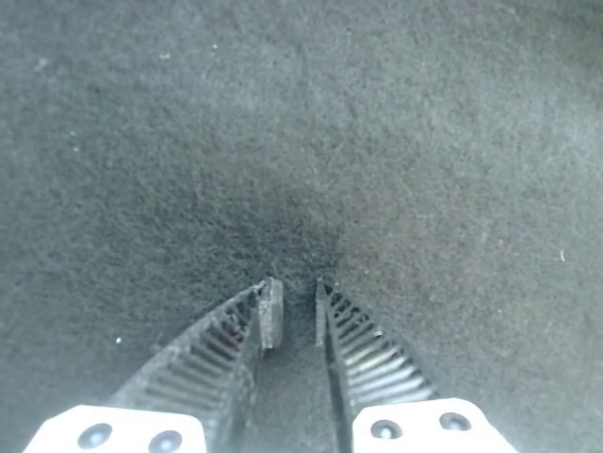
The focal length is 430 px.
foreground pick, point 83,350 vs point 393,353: point 393,353
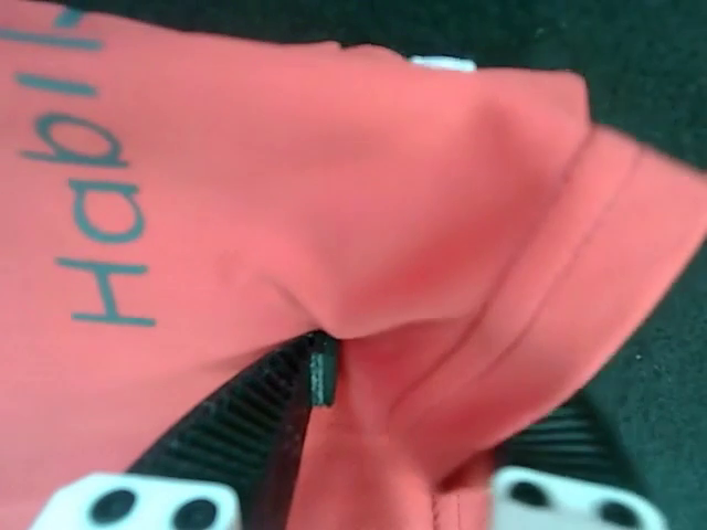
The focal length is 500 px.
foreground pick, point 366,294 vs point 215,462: point 215,462
